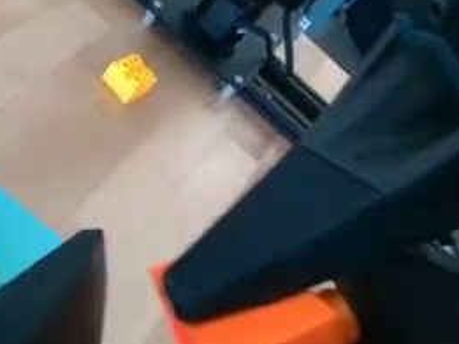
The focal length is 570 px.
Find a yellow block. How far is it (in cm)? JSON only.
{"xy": [129, 78], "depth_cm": 49.4}
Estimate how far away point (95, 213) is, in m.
0.422
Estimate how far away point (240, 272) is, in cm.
8.8
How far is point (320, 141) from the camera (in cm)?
10.4
